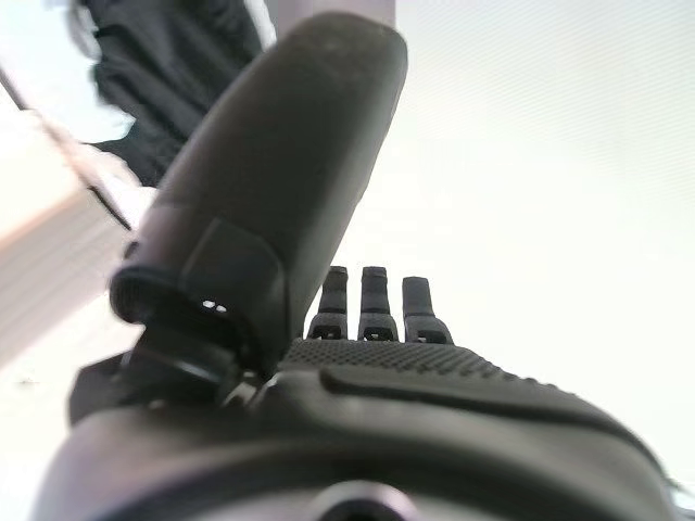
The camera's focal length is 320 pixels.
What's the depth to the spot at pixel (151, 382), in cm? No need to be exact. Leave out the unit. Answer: 5
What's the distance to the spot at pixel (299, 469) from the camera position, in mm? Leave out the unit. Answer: 46
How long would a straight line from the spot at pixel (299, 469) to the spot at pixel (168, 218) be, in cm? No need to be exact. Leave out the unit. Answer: 4
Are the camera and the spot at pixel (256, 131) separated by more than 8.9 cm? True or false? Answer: false
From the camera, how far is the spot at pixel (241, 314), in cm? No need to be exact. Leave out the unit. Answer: 5
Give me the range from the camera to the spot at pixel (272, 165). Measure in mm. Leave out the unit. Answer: 60
